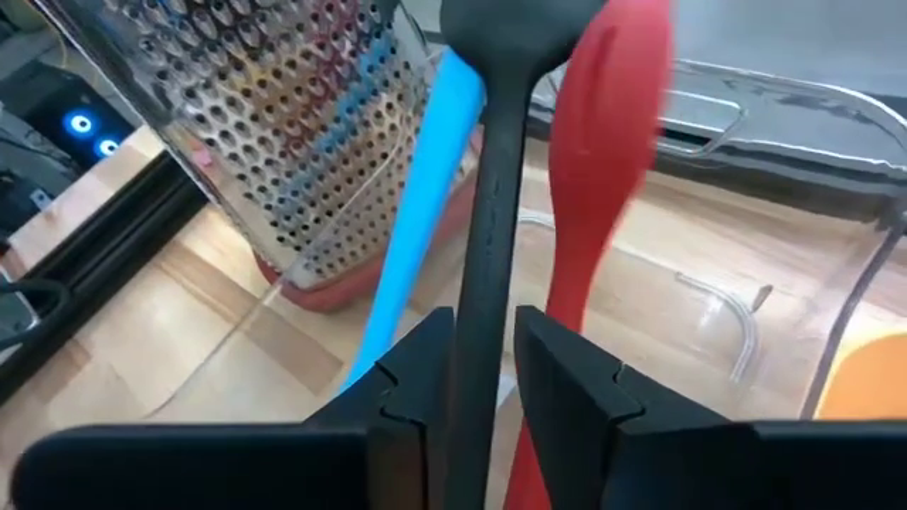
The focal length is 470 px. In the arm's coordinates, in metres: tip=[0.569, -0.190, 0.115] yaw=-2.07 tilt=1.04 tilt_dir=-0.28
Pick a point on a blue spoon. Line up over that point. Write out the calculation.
Blue spoon: pixel (427, 200)
Spot straight below the gripper: (568, 453)
Offset right in the image ≈ -0.031 m
Offset up in the image ≈ 0.079 m
Image right, in the arm's axes = (cos(yaw), sin(yaw)) = (cos(-2.07), sin(-2.07)) = (-0.479, -0.878)
Image up, in the arm's axes = (-sin(yaw), cos(yaw)) = (0.878, -0.479)
Move = offset right * image right + offset up * image up = -0.031 * (-0.479, -0.878) + 0.079 * (0.878, -0.479) = (0.084, -0.011) m
New position = tip + move = (0.569, -0.190) + (0.084, -0.011) = (0.653, -0.201) m
Distance to move = sqrt(0.084^2 + (-0.011)^2) = 0.085 m
Lined up already (within 0.02 m)? 0.085 >= 0.02, so no
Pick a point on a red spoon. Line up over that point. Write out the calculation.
Red spoon: pixel (603, 157)
Spot straight below the gripper: (568, 453)
Offset right in the image ≈ 0.036 m
Offset up in the image ≈ 0.072 m
Image right, in the arm's axes = (cos(yaw), sin(yaw)) = (cos(-2.07), sin(-2.07)) = (-0.479, -0.878)
Image up, in the arm's axes = (-sin(yaw), cos(yaw)) = (0.878, -0.479)
Move = offset right * image right + offset up * image up = 0.036 * (-0.479, -0.878) + 0.072 * (0.878, -0.479) = (0.046, -0.066) m
New position = tip + move = (0.569, -0.190) + (0.046, -0.066) = (0.615, -0.256) m
Distance to move = sqrt(0.046^2 + (-0.066)^2) = 0.080 m
Lined up already (within 0.02 m)? 0.080 >= 0.02, so no
